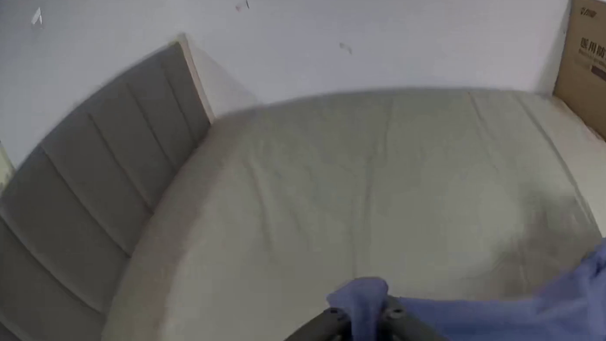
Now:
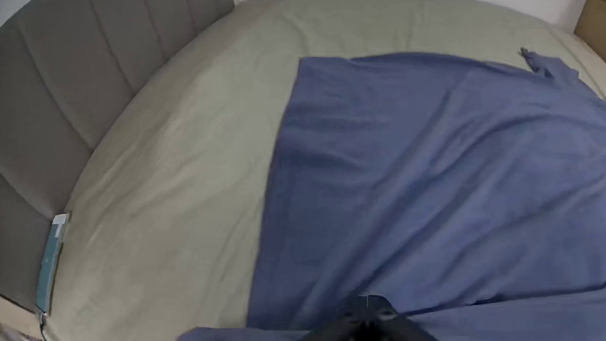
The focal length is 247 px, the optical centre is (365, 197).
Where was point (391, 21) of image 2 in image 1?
[351, 169]
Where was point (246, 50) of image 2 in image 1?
[216, 225]
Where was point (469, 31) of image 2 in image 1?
[434, 163]
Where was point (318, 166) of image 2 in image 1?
out of view
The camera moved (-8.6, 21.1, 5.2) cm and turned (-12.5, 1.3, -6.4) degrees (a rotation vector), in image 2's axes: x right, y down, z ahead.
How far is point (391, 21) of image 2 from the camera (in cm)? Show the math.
Same point in image 1: (351, 169)
Lens distortion: too large to triangulate
Depth by eye ≈ 45.5 cm
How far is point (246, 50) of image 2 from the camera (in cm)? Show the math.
Same point in image 1: (216, 225)
Lens distortion: too large to triangulate
Depth by eye ≈ 39.0 cm
